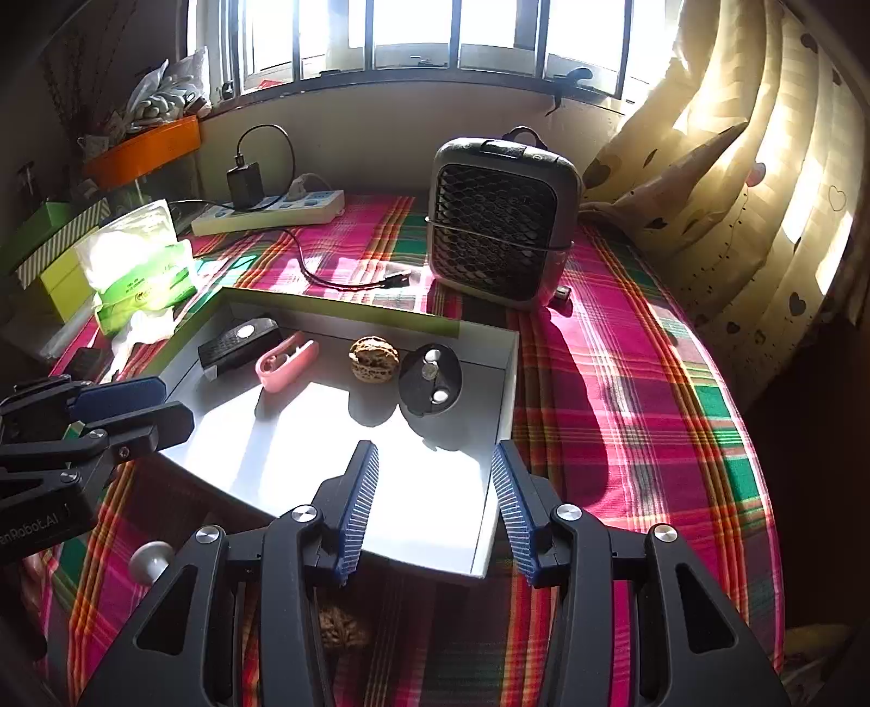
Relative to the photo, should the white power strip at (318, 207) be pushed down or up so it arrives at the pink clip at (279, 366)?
down
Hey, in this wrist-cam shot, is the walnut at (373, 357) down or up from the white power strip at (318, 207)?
down
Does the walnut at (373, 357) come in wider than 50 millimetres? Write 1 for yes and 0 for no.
0
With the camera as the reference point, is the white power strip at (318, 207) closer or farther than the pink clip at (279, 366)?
farther
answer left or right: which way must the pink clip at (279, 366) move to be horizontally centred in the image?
right
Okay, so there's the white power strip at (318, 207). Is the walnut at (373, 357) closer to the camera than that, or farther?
closer
